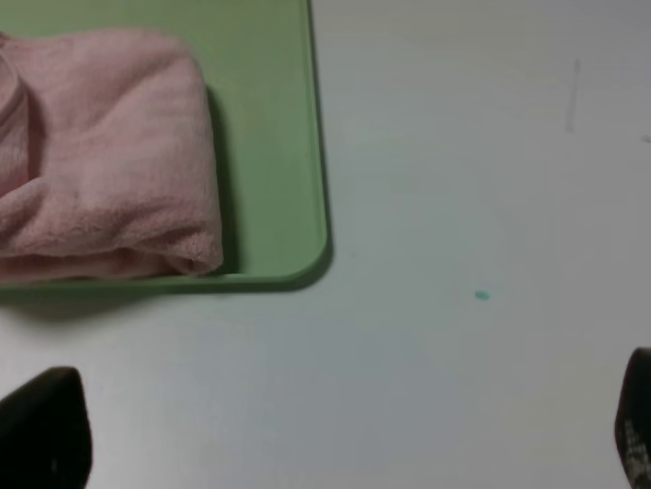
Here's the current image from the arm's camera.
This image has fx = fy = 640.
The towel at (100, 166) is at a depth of 0.374 metres.
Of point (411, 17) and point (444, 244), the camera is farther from point (411, 17).
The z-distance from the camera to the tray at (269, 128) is 0.479 metres.
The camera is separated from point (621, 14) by 0.578 metres.
